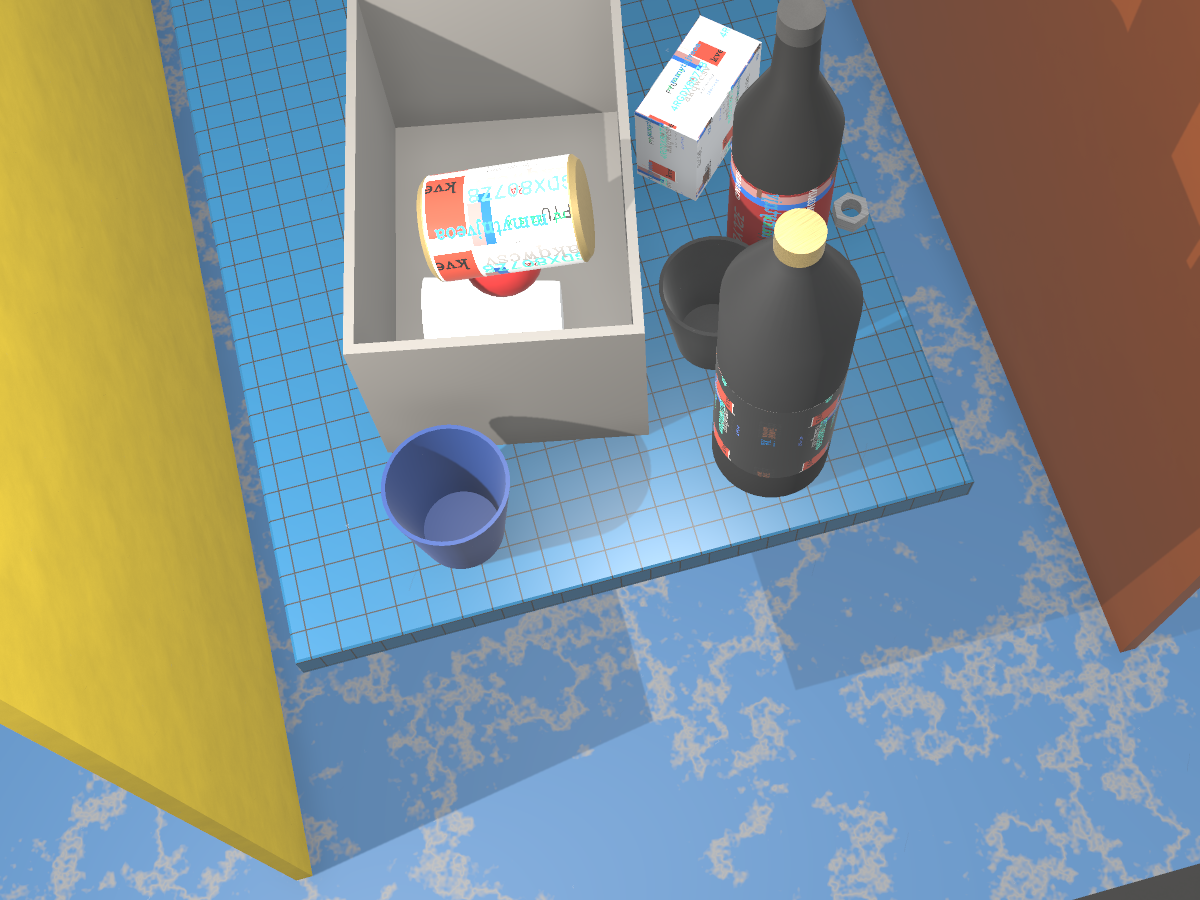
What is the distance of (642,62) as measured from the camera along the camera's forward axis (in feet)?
4.231

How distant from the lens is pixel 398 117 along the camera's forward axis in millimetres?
1259

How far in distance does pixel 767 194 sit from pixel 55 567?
0.604 meters

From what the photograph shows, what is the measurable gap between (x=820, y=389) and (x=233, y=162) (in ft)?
1.887

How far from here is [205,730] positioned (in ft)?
4.881

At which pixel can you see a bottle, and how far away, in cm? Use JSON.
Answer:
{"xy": [782, 356], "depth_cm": 91.8}

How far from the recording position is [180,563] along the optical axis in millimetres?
1566

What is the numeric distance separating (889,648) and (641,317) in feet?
3.293

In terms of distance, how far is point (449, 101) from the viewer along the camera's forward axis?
1.243 metres

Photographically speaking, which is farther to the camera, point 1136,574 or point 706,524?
point 1136,574

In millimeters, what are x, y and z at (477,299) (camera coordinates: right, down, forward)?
(-91, -112, 1136)

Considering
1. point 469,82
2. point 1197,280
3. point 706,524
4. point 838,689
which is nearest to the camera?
point 706,524

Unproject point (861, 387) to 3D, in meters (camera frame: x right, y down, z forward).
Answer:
(0.200, -0.048, 1.165)

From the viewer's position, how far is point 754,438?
1040mm

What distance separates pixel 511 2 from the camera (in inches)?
44.64

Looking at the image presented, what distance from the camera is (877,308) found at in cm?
119.0

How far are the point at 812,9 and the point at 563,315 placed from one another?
349 millimetres
